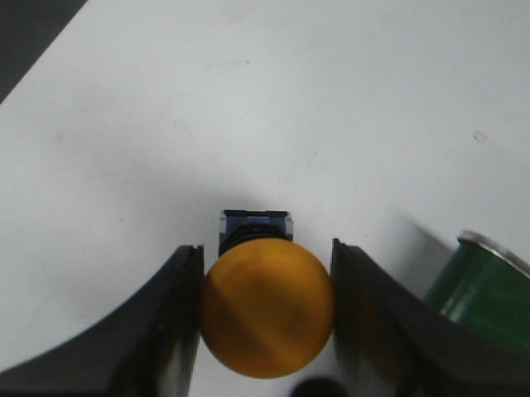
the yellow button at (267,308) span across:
37mm
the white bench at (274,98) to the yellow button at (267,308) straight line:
156mm
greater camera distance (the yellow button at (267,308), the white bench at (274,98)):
The white bench
